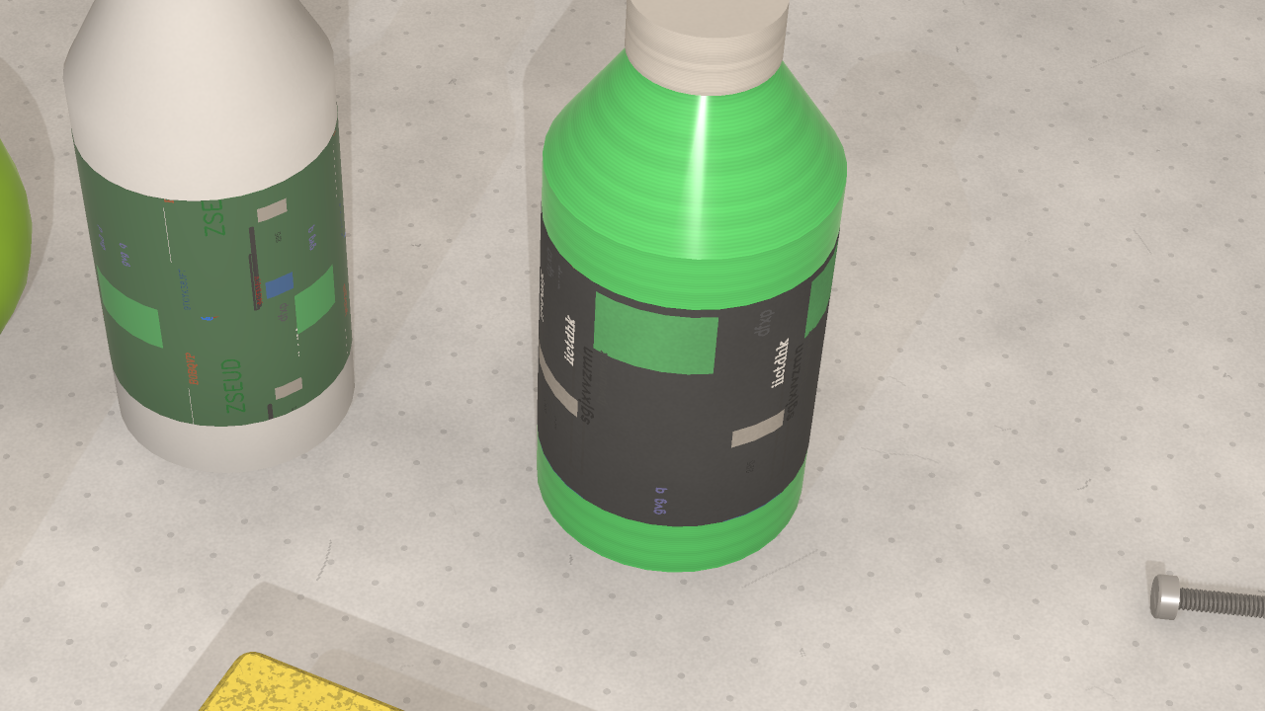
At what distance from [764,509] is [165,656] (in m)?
0.129

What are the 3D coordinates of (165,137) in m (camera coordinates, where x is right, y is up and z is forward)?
(-0.090, 0.042, 0.423)

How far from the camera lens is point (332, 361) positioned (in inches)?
19.09

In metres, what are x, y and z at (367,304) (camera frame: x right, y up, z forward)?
(-0.064, 0.012, 0.529)

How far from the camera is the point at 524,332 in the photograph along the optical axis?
525 mm

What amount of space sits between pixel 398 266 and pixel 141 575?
0.111 metres

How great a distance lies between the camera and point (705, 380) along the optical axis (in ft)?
1.419

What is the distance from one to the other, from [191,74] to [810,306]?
0.129 metres

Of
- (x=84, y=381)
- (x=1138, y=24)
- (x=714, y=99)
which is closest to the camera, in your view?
(x=714, y=99)

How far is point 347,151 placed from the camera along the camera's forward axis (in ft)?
1.873

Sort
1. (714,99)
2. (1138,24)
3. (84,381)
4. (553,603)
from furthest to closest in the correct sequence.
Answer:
(1138,24), (84,381), (553,603), (714,99)

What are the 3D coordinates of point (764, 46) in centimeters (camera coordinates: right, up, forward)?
(2.4, 5.6, 39.9)

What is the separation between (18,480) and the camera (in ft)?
1.588

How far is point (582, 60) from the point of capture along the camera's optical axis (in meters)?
0.603

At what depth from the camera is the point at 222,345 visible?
0.461 meters

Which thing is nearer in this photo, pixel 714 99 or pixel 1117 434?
pixel 714 99

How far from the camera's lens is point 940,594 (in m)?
0.472

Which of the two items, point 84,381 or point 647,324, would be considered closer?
point 647,324

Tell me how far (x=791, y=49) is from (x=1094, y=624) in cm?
21.0

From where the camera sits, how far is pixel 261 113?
42.7 cm

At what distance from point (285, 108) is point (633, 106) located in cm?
7.1

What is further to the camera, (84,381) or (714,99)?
(84,381)

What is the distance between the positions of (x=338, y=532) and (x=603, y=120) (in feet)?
0.391
